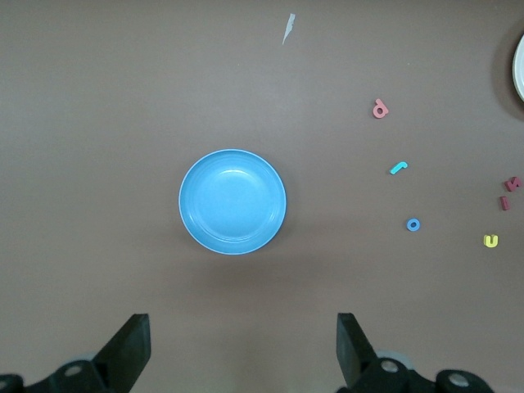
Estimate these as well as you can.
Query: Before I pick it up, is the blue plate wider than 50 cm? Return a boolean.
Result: false
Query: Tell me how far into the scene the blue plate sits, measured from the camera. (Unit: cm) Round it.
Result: 61
